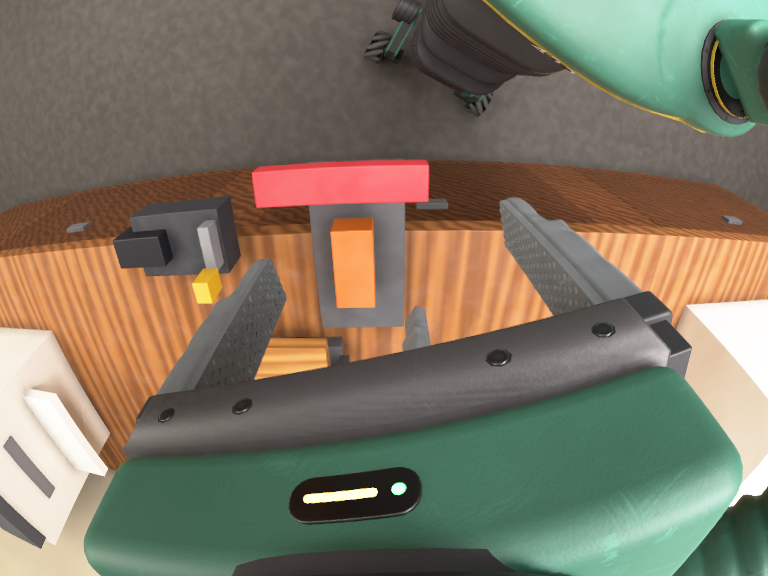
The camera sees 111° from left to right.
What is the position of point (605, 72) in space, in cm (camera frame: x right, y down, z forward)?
(22.6, -22.0, 32.0)

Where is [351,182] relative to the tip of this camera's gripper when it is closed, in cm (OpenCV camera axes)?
(-4.0, -10.8, 27.3)

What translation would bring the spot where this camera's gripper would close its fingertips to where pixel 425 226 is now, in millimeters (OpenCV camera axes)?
(73, -94, 524)

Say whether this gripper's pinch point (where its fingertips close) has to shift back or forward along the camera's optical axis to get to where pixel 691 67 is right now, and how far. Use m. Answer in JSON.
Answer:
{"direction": "forward", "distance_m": 0.113}

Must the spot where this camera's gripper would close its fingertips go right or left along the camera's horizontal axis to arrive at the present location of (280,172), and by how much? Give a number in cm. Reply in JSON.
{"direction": "left", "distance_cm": 12.5}

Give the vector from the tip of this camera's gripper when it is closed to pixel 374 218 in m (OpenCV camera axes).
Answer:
(-0.018, -0.098, 0.469)

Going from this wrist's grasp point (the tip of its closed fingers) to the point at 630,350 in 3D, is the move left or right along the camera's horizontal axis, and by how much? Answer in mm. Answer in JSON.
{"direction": "right", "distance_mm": 41}

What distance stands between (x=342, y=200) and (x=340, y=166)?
4.2 centimetres

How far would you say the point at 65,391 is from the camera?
33.16 inches

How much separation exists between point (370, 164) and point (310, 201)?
3.37 inches

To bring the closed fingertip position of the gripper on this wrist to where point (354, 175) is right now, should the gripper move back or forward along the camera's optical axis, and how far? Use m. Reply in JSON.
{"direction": "forward", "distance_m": 0.269}

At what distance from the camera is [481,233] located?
69.5 centimetres

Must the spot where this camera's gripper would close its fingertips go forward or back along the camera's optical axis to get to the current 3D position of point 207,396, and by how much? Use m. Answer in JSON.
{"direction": "back", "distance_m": 0.106}

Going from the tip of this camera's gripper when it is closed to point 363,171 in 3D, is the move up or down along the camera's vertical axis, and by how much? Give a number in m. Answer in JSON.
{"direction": "up", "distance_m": 0.119}

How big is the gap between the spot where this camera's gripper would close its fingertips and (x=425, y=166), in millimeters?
296

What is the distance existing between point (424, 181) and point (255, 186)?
20.5cm

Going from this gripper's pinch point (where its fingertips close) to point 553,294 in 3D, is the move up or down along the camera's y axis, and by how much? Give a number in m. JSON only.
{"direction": "down", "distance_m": 0.019}

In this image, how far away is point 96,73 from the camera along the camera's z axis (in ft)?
3.988

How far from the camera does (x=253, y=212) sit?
3.235 ft

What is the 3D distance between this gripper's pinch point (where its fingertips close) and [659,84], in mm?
381
